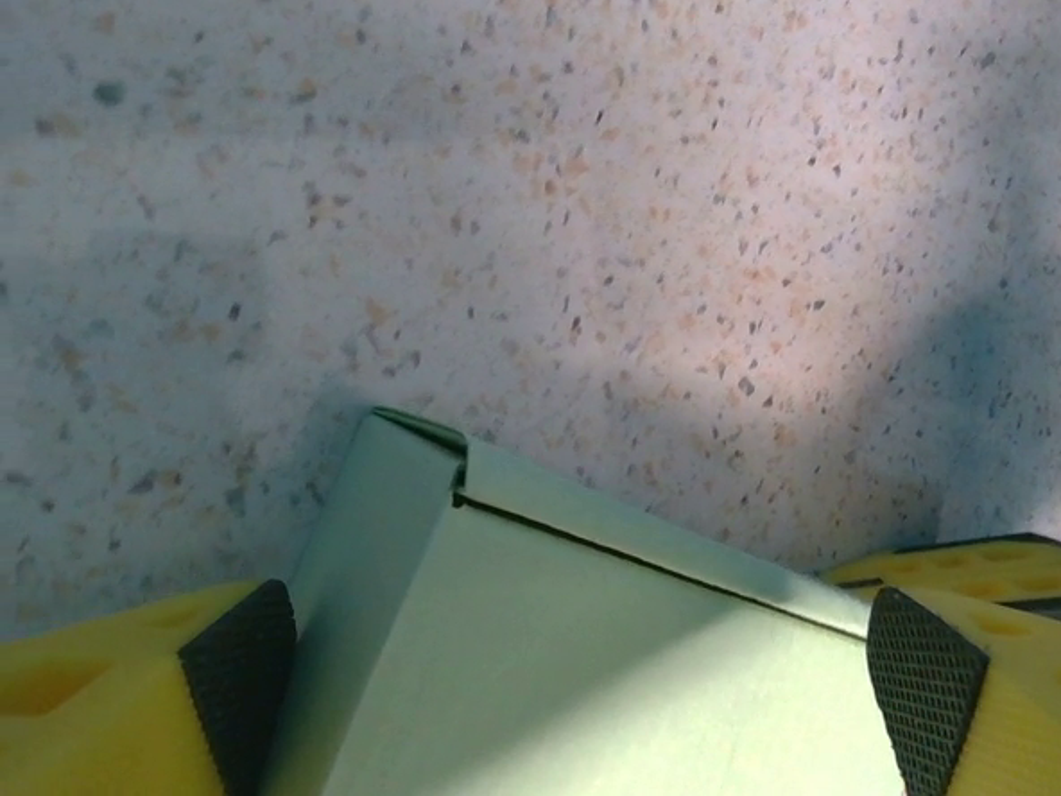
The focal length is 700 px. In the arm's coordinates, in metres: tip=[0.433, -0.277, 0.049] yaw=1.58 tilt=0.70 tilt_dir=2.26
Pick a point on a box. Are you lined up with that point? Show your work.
Box: pixel (574, 653)
Spot straight below the gripper: (582, 621)
Error right in the picture ≈ -0.003 m
Error up in the picture ≈ -0.003 m
Picture right, in the arm's axes = (cos(yaw), sin(yaw)) = (cos(1.58), sin(1.58)) = (-0.009, 1.000)
Picture up, in the arm's axes = (-sin(yaw), cos(yaw)) = (-1.000, -0.009)
Move = error right · picture right + error up · picture up = -0.003 · (-0.009, 1.000) + (-0.003) · (-1.000, -0.009) = (0.003, -0.003) m
Goal = tip + move = (0.433, -0.277) + (0.003, -0.003) = (0.436, -0.280) m
Length of the move = √(0.003² + (-0.003)²) = 0.004 m
Lined up (within 0.02 m)? 0.004 < 0.02, so yes
